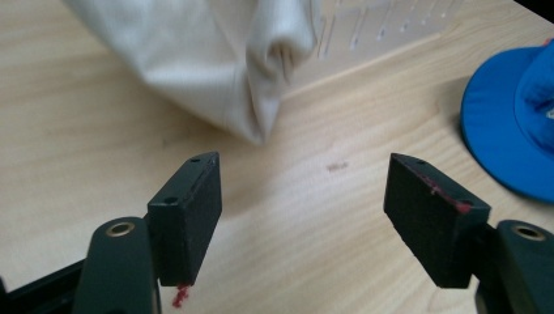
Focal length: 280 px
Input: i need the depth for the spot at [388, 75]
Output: 29.7 cm.
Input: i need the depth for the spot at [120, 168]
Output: 19.3 cm.
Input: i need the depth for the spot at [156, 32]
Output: 13.5 cm.
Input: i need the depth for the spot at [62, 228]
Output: 16.7 cm.
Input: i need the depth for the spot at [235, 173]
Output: 20.4 cm.
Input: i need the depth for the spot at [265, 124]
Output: 15.8 cm.
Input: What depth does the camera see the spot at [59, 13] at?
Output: Maybe 27.2 cm.
